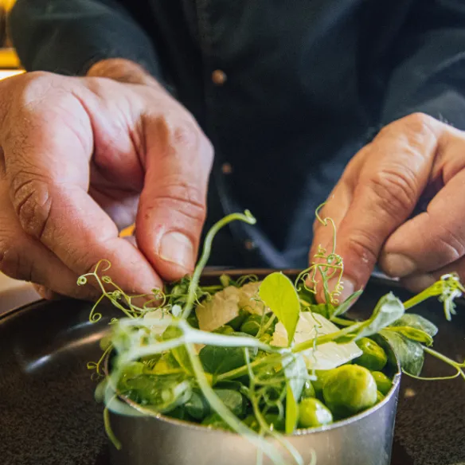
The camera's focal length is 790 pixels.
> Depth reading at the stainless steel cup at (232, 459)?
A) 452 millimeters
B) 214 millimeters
B
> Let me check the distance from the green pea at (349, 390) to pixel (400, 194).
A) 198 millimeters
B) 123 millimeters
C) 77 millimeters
B
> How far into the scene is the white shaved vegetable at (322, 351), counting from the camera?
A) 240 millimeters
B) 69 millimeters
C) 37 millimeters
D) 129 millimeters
A
